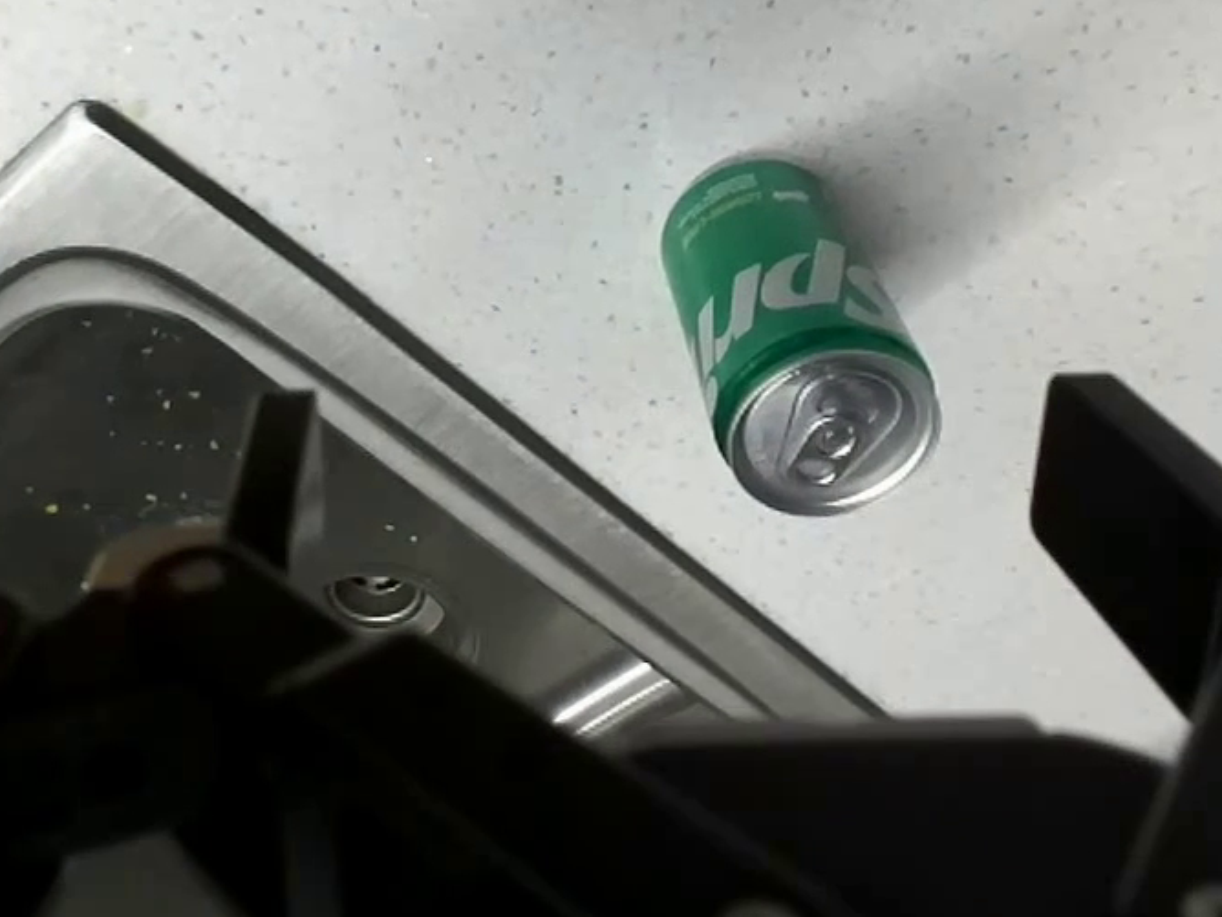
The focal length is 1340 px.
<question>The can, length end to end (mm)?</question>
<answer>108 millimeters</answer>
